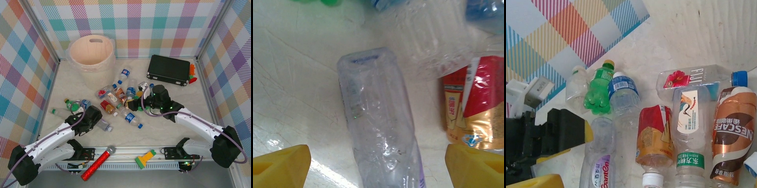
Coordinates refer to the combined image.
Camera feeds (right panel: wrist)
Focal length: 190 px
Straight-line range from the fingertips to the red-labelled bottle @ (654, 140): 200 mm.
